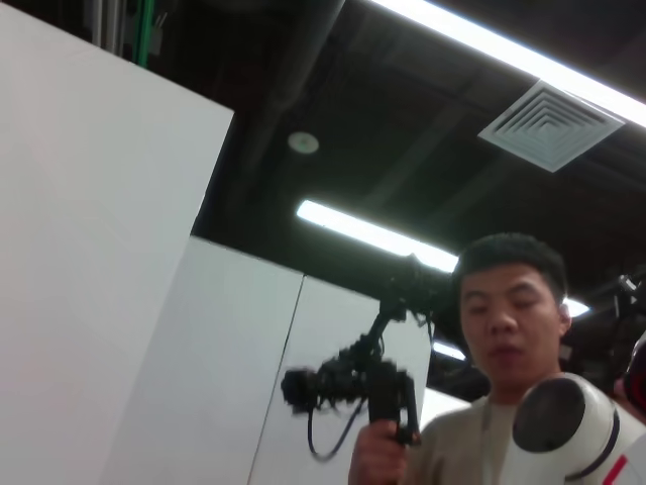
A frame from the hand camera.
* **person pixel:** 505,333
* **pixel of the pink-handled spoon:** no pink-handled spoon in this image
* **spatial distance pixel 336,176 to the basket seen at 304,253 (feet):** no basket visible
